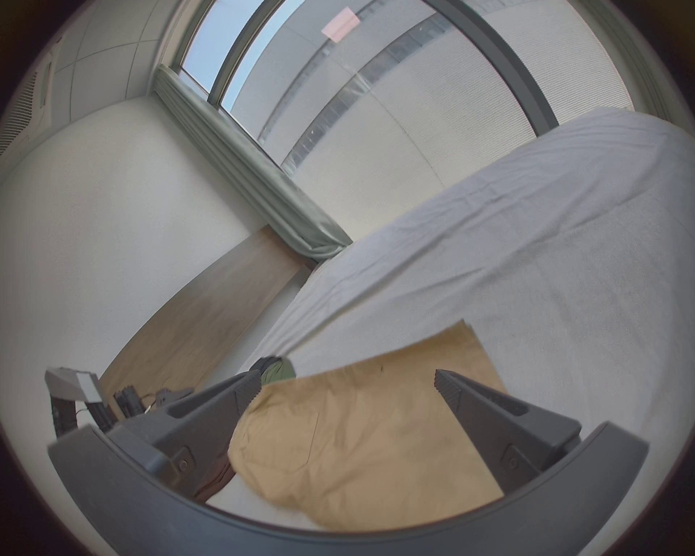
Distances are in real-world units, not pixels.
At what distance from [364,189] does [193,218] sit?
3.584 feet

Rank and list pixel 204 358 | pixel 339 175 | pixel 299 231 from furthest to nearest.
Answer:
pixel 299 231
pixel 339 175
pixel 204 358

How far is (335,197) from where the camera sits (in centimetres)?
114.2

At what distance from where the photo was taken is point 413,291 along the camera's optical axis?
368mm

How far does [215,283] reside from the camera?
0.89 metres

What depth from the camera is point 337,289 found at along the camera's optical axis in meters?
0.70

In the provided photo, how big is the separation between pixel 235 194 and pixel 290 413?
1.44 metres

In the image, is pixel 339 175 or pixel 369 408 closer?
pixel 369 408

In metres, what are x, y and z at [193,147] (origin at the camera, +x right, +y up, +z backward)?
(-1.235, 1.056, -1.043)

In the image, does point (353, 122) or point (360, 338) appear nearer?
point (360, 338)

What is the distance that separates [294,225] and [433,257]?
0.99m

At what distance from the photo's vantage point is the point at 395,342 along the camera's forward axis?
0.30 meters

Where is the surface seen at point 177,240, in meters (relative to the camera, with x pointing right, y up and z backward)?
(-0.984, 0.222, -0.854)

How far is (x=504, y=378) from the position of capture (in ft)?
0.46

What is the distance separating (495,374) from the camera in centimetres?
15.0

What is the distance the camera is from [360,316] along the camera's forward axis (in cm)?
43.9

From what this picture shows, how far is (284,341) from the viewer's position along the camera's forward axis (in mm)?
645

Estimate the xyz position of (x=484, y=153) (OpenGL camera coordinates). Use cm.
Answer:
(69.6, 63.2, -70.6)

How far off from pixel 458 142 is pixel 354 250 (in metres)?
0.80

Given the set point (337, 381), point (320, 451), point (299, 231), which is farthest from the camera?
point (299, 231)

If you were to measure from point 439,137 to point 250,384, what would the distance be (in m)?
1.15

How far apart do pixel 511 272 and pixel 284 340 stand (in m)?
0.68

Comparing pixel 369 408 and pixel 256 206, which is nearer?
pixel 369 408
